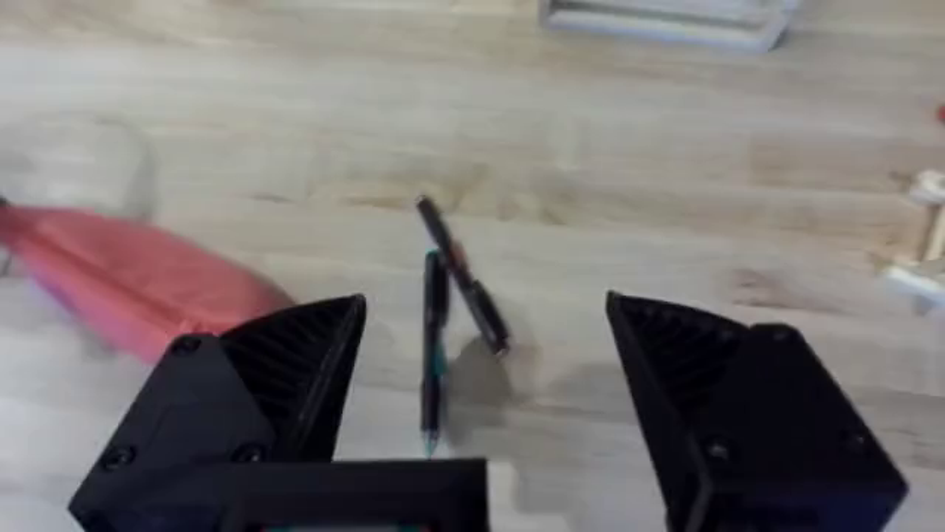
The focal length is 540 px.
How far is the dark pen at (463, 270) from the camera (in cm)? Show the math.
Physical size ≈ 13.1 cm
Edges: (424, 195), (505, 352)
Apparent size = √((505 − 424)² + (352 − 195)²) = 177 px
Distance from the camera = focal length × physical size / apparent size = 540 × 13.1 / 177 = 40.0 cm
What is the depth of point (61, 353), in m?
0.415
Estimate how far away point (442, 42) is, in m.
0.451
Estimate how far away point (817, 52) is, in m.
0.415
